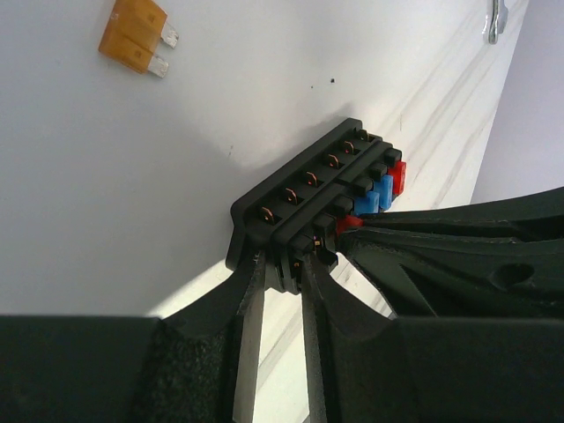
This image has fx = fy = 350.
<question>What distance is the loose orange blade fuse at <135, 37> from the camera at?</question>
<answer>roughly 91mm</answer>
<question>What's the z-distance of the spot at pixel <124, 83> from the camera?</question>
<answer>roughly 96mm</answer>
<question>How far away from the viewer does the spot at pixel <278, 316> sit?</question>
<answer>roughly 205mm</answer>
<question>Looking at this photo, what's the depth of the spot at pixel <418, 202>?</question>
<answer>roughly 349mm</answer>
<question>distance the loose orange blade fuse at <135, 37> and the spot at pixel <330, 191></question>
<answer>roughly 96mm</answer>
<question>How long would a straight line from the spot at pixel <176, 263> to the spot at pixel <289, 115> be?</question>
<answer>roughly 80mm</answer>
